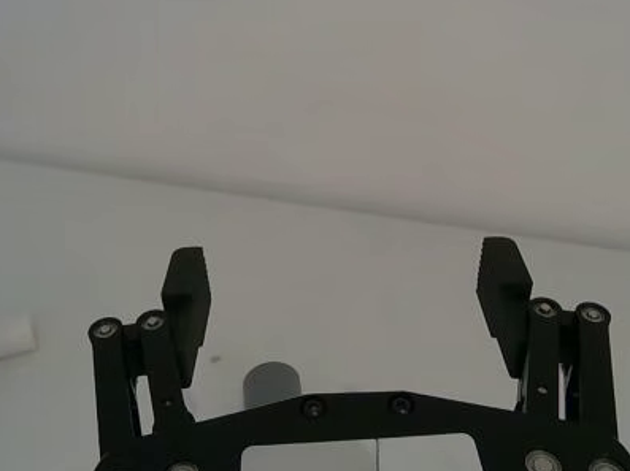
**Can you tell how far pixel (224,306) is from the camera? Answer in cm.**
40.2 cm

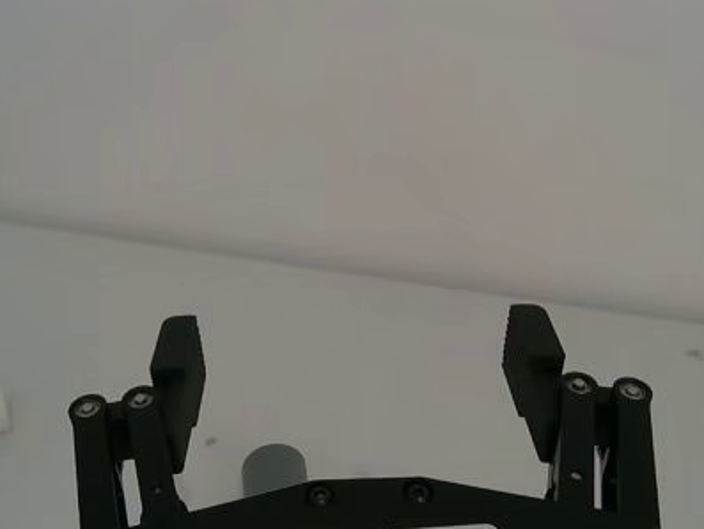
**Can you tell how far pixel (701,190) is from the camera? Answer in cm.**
40.7 cm

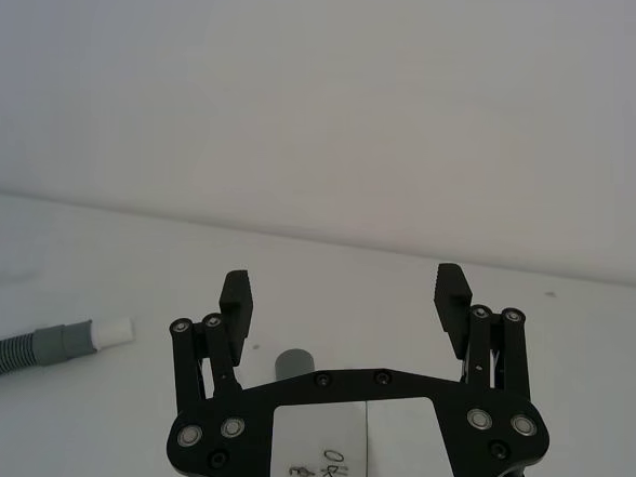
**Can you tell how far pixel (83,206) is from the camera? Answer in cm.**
53.7 cm

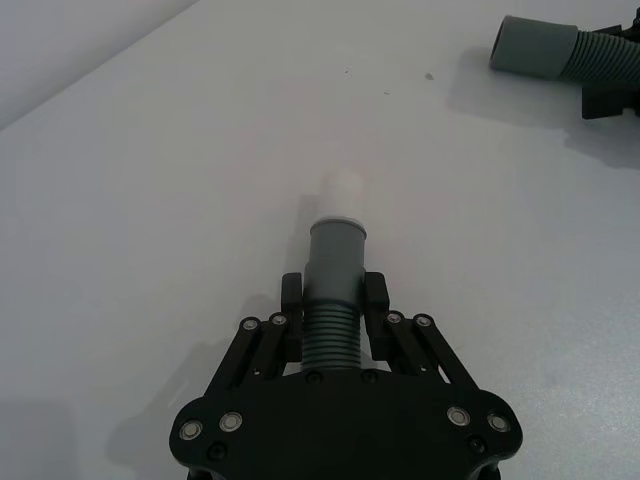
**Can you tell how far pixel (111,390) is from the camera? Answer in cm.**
16.1 cm

